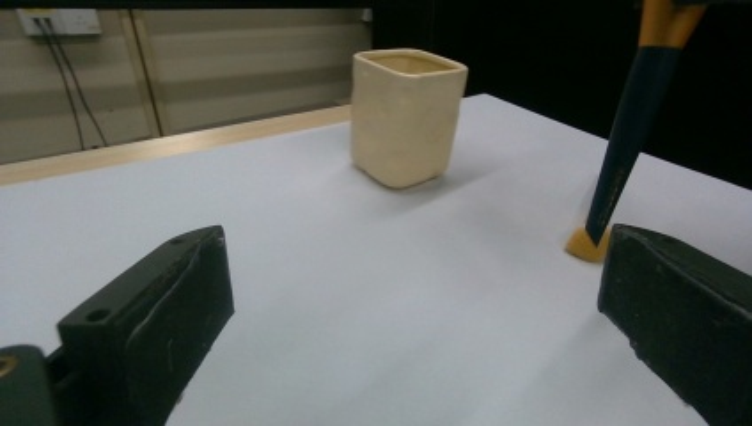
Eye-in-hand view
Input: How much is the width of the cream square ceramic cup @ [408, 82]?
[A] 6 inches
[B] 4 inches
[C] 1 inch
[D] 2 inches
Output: [B] 4 inches
